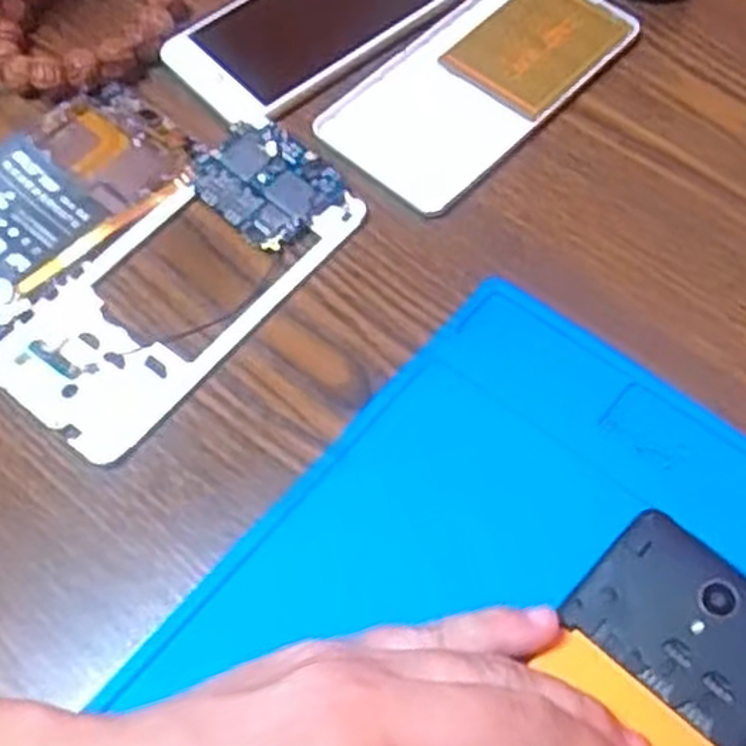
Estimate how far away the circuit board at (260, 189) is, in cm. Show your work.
Edge pixels: (211, 148), (309, 231)
Real span: about 5.2 cm
Span in the image = sqrt((309 - 211)^2 + (231 - 148)^2) = 128 px
Focal length: about 960 px
Distance = focal length * real span / span in the image = 960 * 5.2 / 128 = 39.0 cm
